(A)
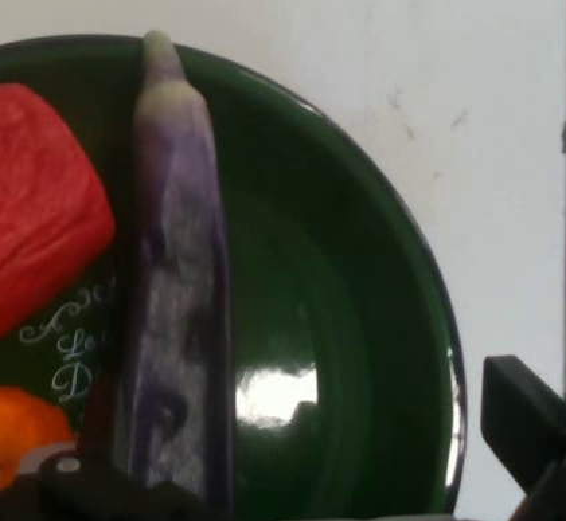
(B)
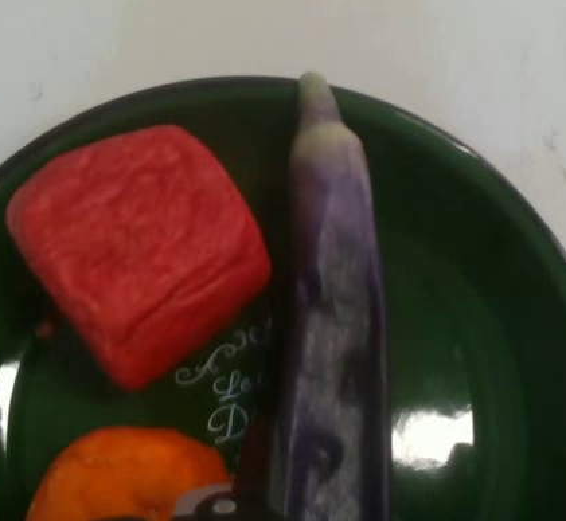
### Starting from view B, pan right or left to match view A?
Right

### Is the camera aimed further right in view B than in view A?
No

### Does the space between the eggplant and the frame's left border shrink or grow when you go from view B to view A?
Shrink

